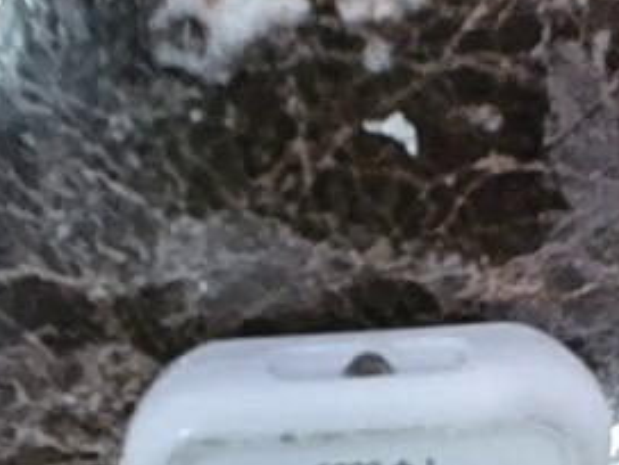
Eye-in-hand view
Relative to the camera, the point at (x=403, y=422) sits at a depth of 70 mm.
As the crow flies, the point at (x=153, y=217) to the point at (x=128, y=181) is 5 mm.
The image puts the point at (x=153, y=217) at a depth of 86 mm.
From the lens, the point at (x=128, y=181) is about 85 mm away.
Looking through the camera, the point at (x=256, y=153) is about 84 mm away.
The camera is separated from the point at (x=526, y=274) by 88 mm.
The z-distance from the camera to the point at (x=83, y=260) is 87 mm.
